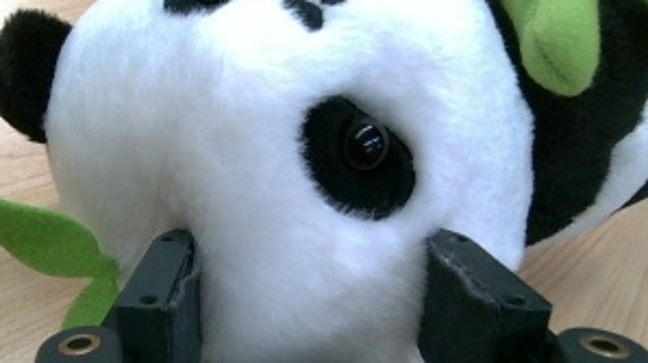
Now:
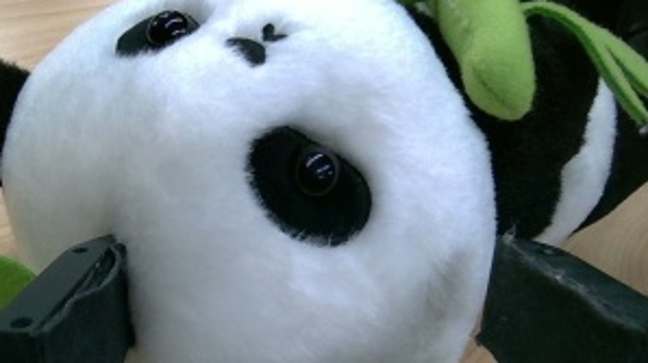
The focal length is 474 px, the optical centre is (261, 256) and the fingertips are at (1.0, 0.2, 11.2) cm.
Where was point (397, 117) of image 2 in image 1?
[450, 92]
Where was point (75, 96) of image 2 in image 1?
[125, 55]
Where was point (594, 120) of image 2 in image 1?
out of view
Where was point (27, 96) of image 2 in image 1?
[72, 51]
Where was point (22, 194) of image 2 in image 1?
[71, 153]
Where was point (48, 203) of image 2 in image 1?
[101, 165]
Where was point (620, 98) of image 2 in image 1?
out of view
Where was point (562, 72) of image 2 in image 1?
[627, 45]
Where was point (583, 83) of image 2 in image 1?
out of view
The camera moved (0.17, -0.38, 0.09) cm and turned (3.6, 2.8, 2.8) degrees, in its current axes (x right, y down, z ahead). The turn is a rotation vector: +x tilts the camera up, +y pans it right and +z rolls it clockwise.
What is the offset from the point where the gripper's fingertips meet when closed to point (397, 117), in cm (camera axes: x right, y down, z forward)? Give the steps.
Match in image 1: (450, 92)
Lens distortion: too large to triangulate
Estimated depth ≈ 9.8 cm
Right of the camera = (x - centre x) · depth / focal length = (397 - 261) · 9.8 / 474 = 2.8 cm
Down from the camera = (y - centre y) · depth / focal length = (117 - 256) · 9.8 / 474 = -2.9 cm
From the fingertips = (right, down, depth) - fingertips = (2.8, -2.9, 9.8) - (1.0, 0.2, 11.2) = (1.8, -3.1, -1.4) cm
Between the fingers? no
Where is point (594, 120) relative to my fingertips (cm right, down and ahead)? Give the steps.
Match in image 1: out of view, so can't triangulate
Estimated depth ≈ 13.3 cm
Right of the camera ≈ 9.5 cm
Down from the camera ≈ -3.9 cm
From the fingertips = (right, down, depth) - fingertips = (9.5, -3.9, 13.3) - (1.0, 0.2, 11.2) = (8.5, -4.1, 2.1) cm
Between the fingers? no
